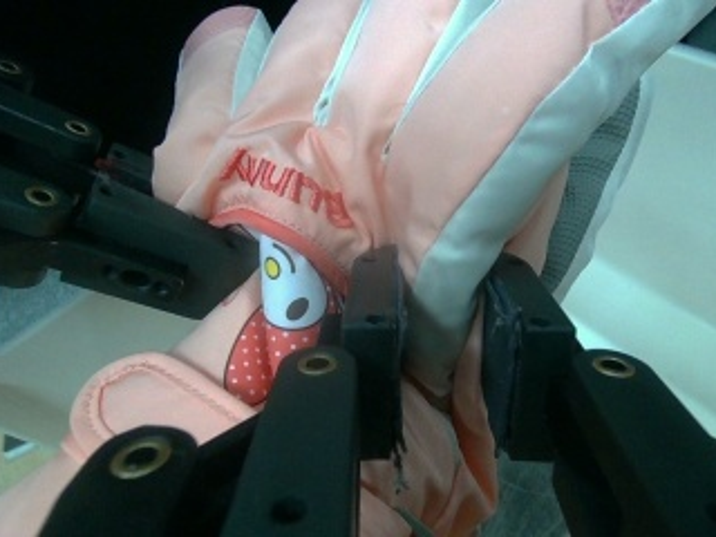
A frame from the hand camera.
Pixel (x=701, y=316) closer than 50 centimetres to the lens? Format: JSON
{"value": true}
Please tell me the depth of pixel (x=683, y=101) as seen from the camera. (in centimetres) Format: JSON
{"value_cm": 19.7}
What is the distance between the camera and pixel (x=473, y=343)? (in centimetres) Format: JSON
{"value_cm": 9.4}
